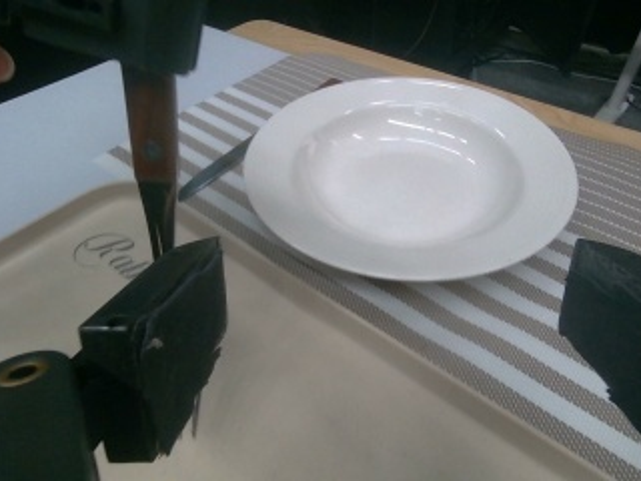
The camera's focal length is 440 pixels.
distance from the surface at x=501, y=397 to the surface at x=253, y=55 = 42.8 centimetres.
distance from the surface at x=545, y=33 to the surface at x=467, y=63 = 29.5 centimetres.
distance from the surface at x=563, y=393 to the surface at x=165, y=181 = 20.0 centimetres.
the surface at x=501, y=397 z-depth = 20.3 centimetres.
